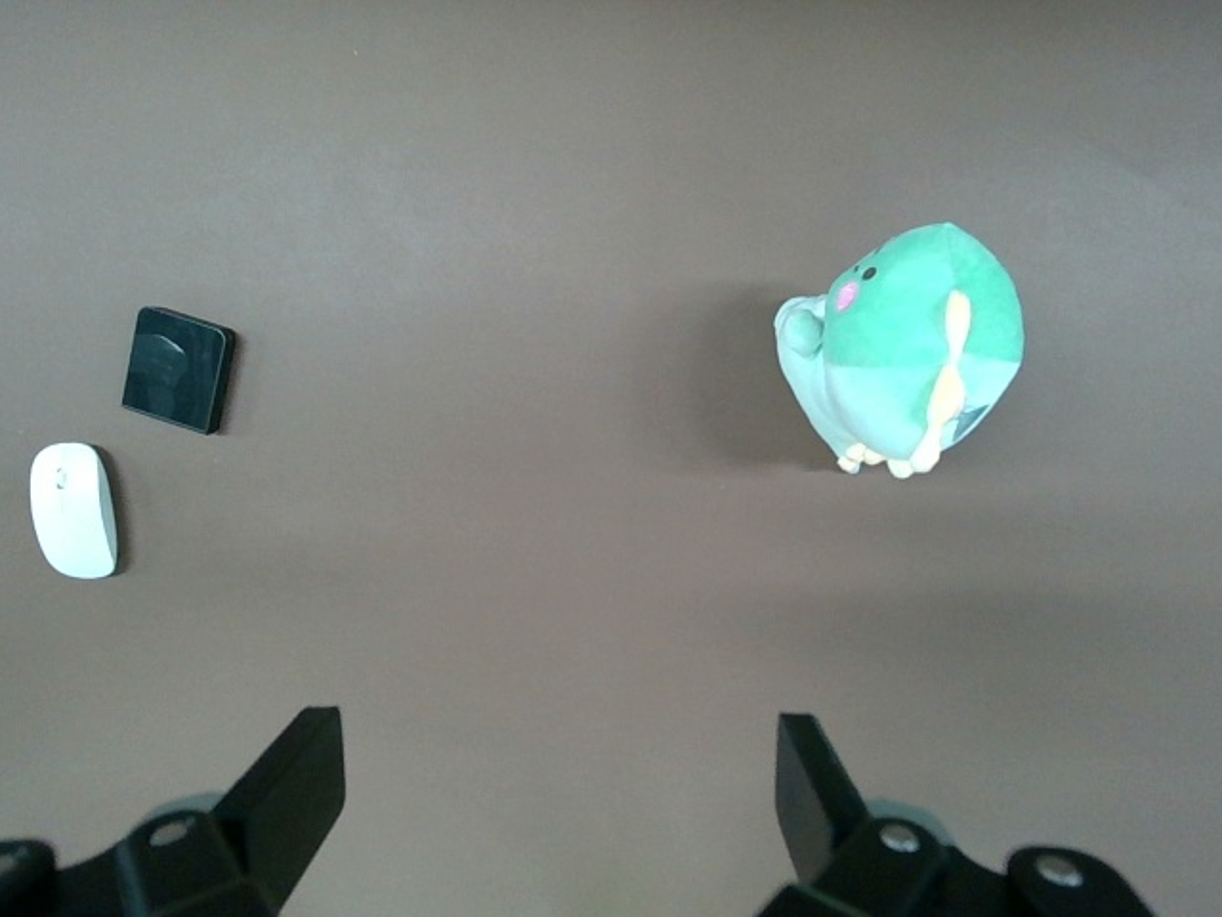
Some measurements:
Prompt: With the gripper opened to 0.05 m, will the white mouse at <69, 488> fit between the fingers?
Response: nope

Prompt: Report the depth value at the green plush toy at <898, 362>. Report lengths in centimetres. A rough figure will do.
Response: Looks like 38 cm.

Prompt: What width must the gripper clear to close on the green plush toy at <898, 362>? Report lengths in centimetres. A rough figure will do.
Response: Just about 11 cm.

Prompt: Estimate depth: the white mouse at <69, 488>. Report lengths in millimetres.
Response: The white mouse at <69, 488> sits about 584 mm away.

